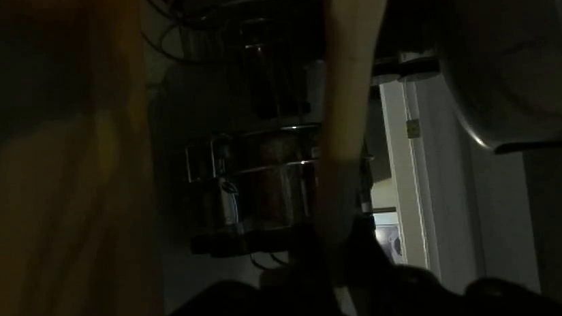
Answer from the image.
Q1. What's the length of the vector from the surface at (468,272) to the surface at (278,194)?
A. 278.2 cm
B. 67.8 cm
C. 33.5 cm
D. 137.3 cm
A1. D

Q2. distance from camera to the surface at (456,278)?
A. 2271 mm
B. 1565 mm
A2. B

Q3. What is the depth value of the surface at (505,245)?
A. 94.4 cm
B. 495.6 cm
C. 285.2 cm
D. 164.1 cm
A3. D

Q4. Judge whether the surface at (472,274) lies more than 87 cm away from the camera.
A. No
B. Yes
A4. B

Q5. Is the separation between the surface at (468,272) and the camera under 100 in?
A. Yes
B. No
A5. A

